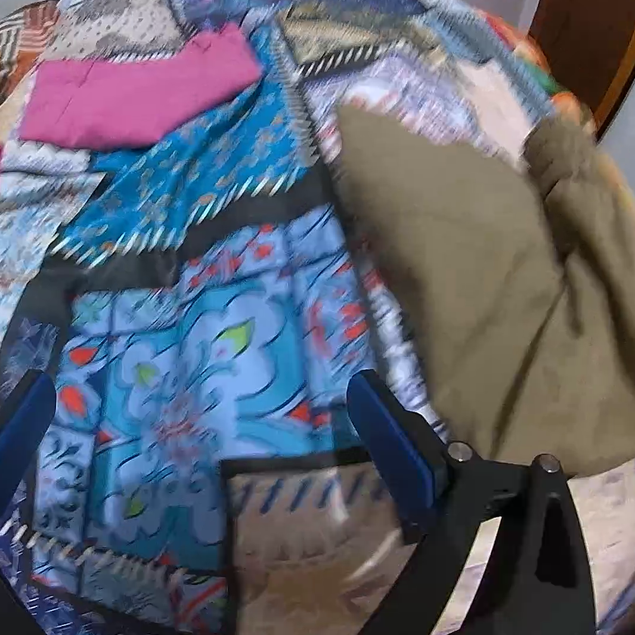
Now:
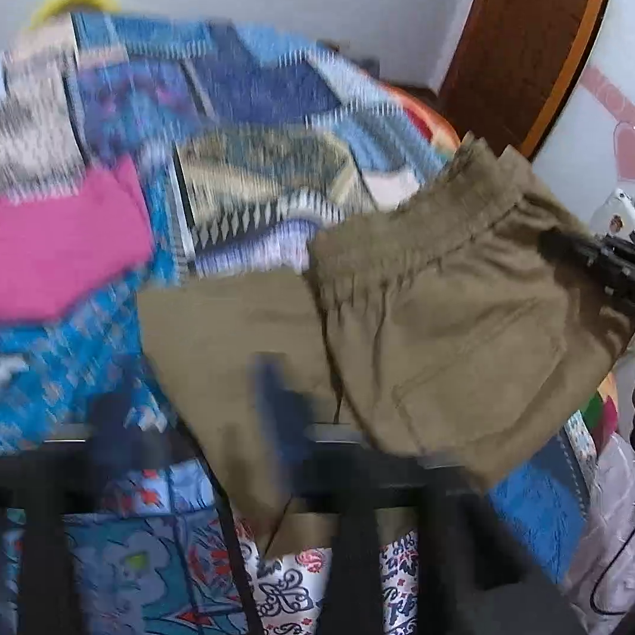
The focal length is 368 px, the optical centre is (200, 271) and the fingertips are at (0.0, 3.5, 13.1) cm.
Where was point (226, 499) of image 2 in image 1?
[357, 245]
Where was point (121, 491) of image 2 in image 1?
[230, 252]
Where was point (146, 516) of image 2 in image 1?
[256, 273]
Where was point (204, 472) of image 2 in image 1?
[332, 218]
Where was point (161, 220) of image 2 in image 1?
[266, 60]
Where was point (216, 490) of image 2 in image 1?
[346, 234]
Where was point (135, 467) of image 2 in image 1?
[251, 224]
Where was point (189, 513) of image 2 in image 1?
[311, 264]
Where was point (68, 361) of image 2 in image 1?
[170, 163]
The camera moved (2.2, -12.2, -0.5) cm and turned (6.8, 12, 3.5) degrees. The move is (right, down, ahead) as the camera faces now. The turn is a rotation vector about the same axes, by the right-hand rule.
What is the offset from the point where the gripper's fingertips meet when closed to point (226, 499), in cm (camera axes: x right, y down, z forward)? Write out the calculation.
In image 1: (357, 245)
Lens distortion: too large to triangulate
Depth by eye ≈ 17.5 cm
Right of the camera ≈ 1.4 cm
Down from the camera ≈ 12.6 cm
Offset = (right, down, depth) − fingertips = (1.4, 12.6, 17.5) − (0.0, 3.5, 13.1) = (1.4, 9.1, 4.4) cm
Between the fingers? no
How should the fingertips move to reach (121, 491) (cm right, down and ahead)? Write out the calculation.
In image 1: (230, 252)
Lens distortion: too large to triangulate
Depth by eye ≈ 19.3 cm
Right of the camera ≈ -4.8 cm
Down from the camera ≈ 13.5 cm
Offset = (right, down, depth) − fingertips = (-4.8, 13.5, 19.3) − (0.0, 3.5, 13.1) = (-4.8, 10.0, 6.2) cm
Between the fingers? no
